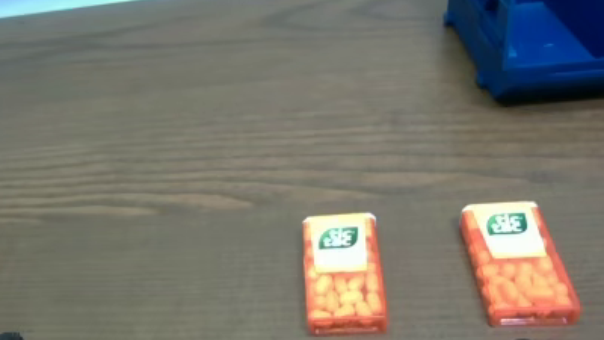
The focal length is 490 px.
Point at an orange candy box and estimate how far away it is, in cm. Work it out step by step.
Pixel: (526, 286)
Opposite edges: (476, 278), (556, 253)
Apparent size = √((556 − 476)² + (278 − 253)²) = 84 px
Real size ≈ 3.9 cm
Depth = focal length × real size ÷ apparent size = 490 × 3.9 ÷ 84 = 22.8 cm
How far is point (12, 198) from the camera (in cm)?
33.6
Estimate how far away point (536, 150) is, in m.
0.296
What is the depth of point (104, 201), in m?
0.319
